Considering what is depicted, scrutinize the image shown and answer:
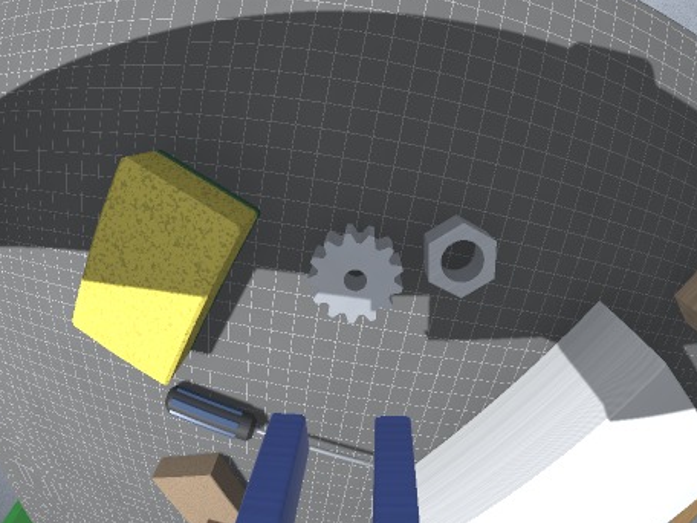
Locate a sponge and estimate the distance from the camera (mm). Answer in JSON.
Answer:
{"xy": [159, 260], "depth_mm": 168}

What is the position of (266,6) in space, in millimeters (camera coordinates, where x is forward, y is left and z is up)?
(164, 39, 120)

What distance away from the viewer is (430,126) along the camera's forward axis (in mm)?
180

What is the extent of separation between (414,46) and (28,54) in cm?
22.3

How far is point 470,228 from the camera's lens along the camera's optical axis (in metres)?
0.178

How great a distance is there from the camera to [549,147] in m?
0.179

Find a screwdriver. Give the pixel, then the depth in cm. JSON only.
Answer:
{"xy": [225, 418], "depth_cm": 22.2}

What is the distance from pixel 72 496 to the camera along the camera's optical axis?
0.980ft

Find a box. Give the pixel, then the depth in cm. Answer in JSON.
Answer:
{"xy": [563, 471], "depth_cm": 16.0}

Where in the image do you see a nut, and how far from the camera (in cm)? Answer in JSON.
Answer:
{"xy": [468, 272], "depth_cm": 19.4}

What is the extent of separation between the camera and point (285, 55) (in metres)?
0.172

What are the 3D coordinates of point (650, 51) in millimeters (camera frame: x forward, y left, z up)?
(155, -159, 116)

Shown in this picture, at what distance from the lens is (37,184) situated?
0.641 feet

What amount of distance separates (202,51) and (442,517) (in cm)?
27.5

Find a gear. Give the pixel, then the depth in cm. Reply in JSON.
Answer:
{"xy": [355, 288], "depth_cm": 19.2}

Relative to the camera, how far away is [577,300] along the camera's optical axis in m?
0.205

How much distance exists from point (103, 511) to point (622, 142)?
516 millimetres

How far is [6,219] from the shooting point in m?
0.203

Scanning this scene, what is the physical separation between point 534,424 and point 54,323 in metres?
0.307
